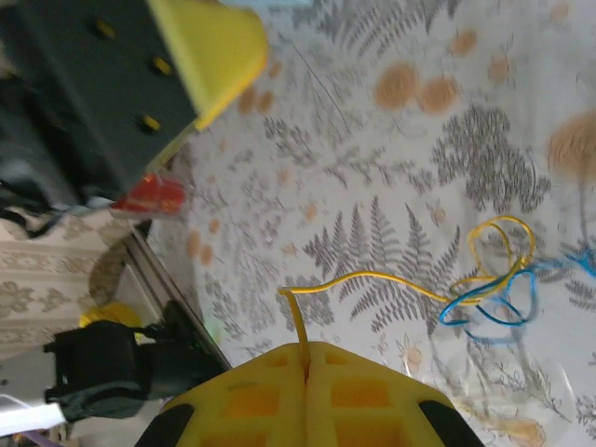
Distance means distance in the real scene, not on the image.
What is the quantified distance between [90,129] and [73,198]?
0.026m

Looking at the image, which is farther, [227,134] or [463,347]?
[227,134]

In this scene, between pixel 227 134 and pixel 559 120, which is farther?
pixel 227 134

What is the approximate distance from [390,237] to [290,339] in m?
0.138

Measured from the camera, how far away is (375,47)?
317 mm

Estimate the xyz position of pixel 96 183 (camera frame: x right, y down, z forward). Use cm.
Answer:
(-6.8, -1.3, 11.9)

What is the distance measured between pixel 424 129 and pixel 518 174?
0.076 metres

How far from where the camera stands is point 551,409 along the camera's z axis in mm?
193

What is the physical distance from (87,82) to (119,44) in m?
0.014

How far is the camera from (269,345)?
1.167 ft

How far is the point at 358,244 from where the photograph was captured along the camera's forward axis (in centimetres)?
29.9

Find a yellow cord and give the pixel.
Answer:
(391,280)

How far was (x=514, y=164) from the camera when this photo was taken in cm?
22.4

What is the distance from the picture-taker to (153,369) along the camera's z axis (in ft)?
1.225

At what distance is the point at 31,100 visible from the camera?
4.27 inches

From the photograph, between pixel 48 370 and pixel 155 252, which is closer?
pixel 48 370

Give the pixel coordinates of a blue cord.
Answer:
(507,323)

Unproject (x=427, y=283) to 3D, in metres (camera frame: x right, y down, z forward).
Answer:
(0.088, 0.042, 0.252)

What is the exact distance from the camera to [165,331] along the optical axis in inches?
18.78
